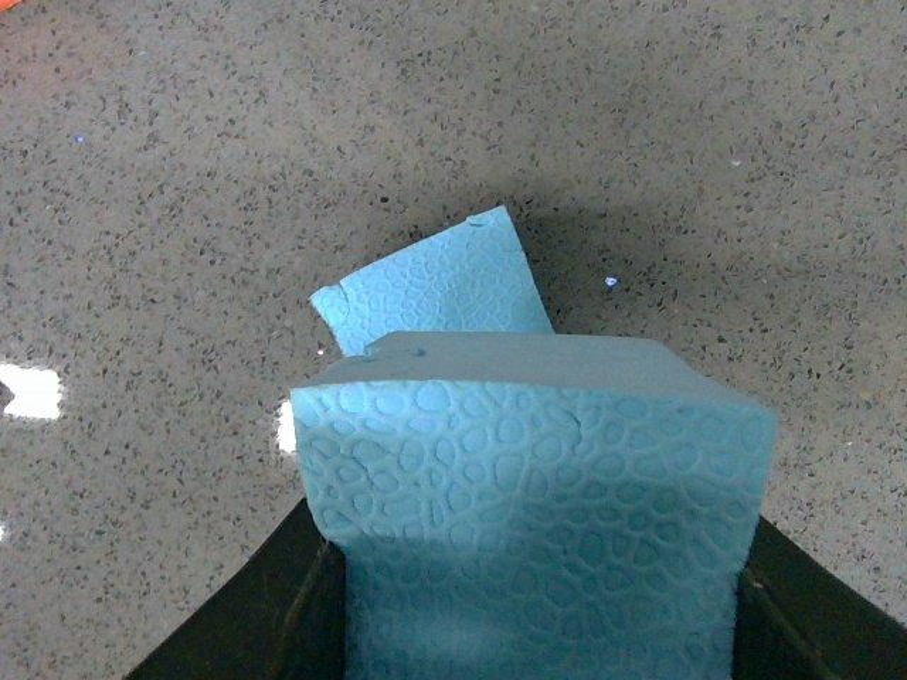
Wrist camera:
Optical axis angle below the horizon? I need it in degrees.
Approx. 87°.
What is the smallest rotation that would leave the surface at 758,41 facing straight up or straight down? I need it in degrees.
Approx. 0°.
